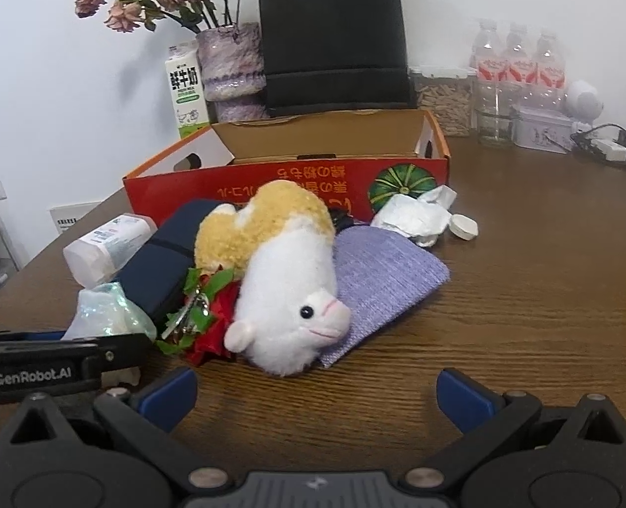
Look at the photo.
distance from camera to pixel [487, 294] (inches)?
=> 9.5 inches
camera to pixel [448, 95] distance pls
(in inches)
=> 21.9 inches
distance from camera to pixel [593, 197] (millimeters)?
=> 364 millimeters
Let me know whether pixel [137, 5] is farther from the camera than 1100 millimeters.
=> Nope
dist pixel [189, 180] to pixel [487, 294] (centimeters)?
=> 28.1 centimeters
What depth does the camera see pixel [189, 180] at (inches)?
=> 13.4 inches
